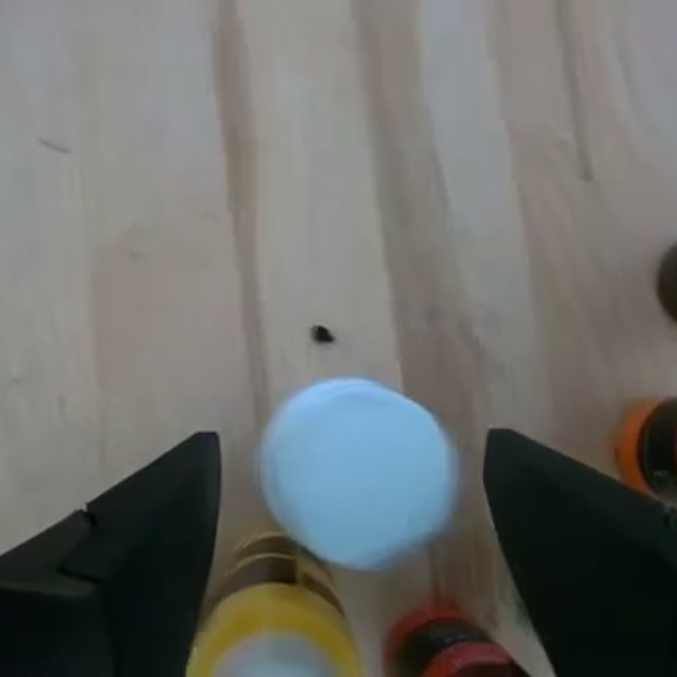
Is it wrong to say that the red-banded bottle at (450, 645) sits right of the yellow bottle at (271, 602) from the camera's point of view?
Answer: No.
If I put my fingers on the left side of the red-banded bottle at (450, 645), from the camera's view, are they between the red-banded bottle at (450, 645) and the yellow bottle at (271, 602)?
Answer: Yes.
